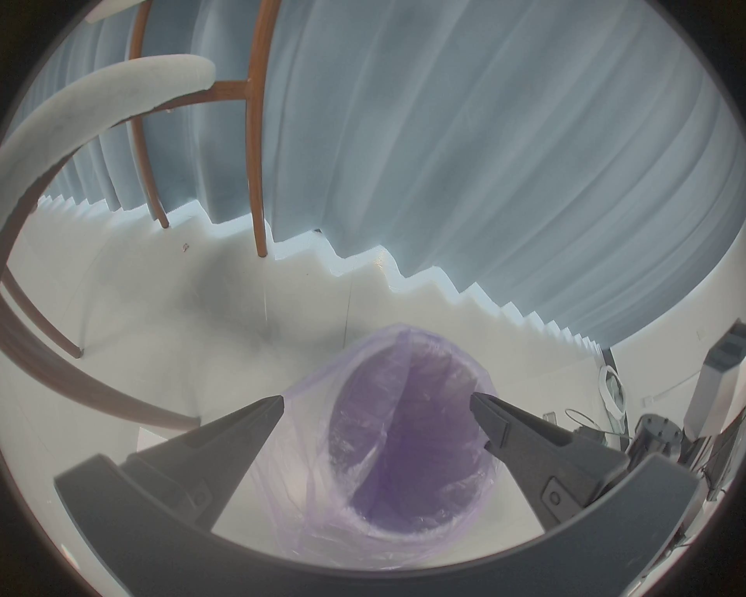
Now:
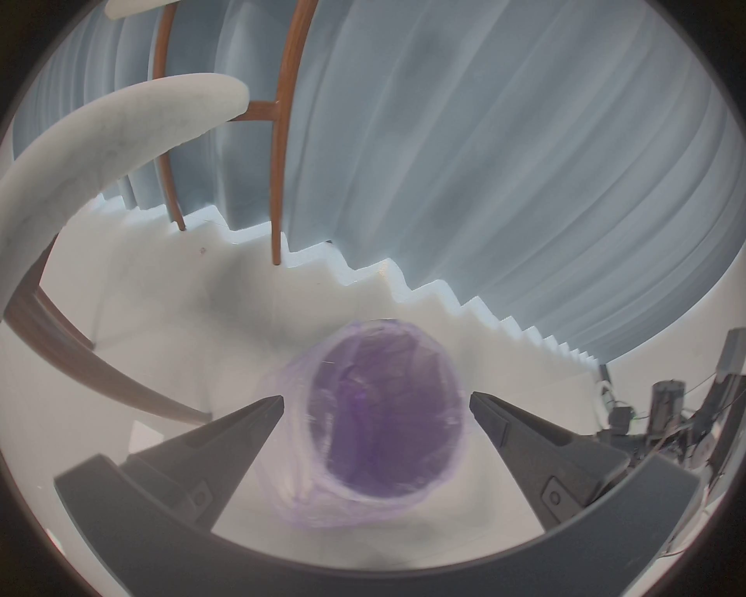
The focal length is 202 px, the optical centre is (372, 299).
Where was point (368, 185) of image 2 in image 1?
[354, 166]
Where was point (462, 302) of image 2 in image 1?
[460, 289]
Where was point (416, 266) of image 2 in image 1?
[410, 252]
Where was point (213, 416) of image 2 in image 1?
[203, 420]
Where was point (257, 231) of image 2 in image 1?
[242, 223]
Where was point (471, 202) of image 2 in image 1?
[466, 181]
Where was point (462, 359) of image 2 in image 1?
[462, 349]
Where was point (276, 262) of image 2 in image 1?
[262, 254]
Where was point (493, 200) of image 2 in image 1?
[489, 178]
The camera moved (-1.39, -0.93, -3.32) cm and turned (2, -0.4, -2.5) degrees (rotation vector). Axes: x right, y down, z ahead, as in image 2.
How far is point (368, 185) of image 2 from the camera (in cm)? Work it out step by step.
Match in image 1: (354, 166)
Lens distortion: too large to triangulate
Depth by eye: about 43.2 cm
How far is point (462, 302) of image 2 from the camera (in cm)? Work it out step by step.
Match in image 1: (460, 289)
Lens distortion: small
Corrected for the turn = (460, 289) rotated by (-2, 0.4, 2.5) degrees = (462, 300)
Shift in y = 300 - 302 = -2 px, too small to triangulate
Depth by eye: about 74.7 cm
